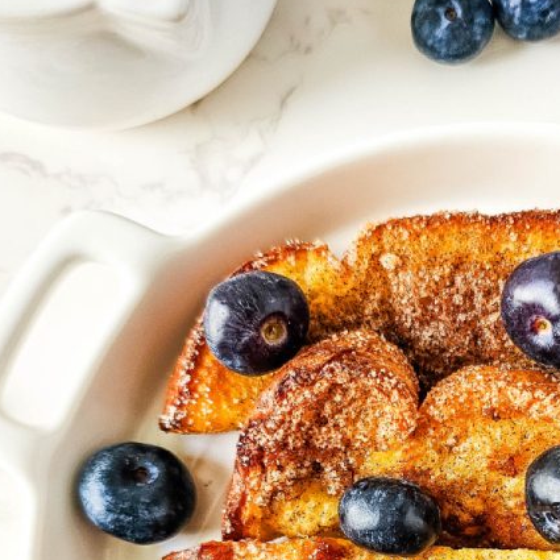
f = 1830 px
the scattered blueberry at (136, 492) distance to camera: 11.2 inches
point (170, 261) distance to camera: 11.3 inches
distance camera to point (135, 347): 11.6 inches
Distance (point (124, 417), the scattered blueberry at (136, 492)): 0.7 inches
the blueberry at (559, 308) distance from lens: 10.6 inches
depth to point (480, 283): 11.3 inches
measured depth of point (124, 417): 11.7 inches
